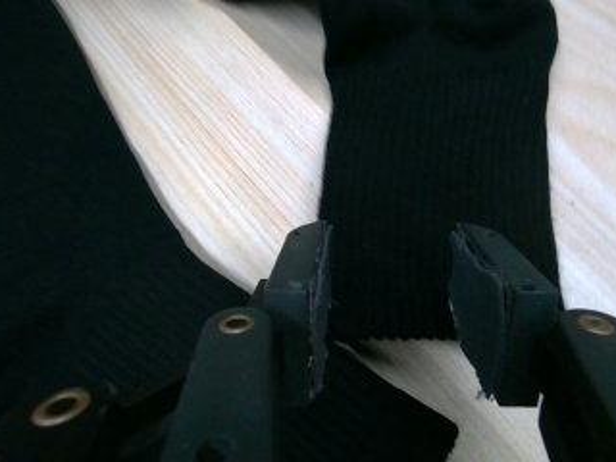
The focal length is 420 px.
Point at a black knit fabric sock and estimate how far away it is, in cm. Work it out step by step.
Pixel: (437, 62)
Endpoints: (326, 169), (547, 169)
Apparent span = 547 − 326 = 221 px
Actual span ≈ 7.2 cm
Distance = focal length × actual span ÷ apparent span = 420 × 7.2 ÷ 221 = 13.7 cm
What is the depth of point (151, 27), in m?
0.164
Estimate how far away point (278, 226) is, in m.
0.136
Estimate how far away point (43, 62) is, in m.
0.158
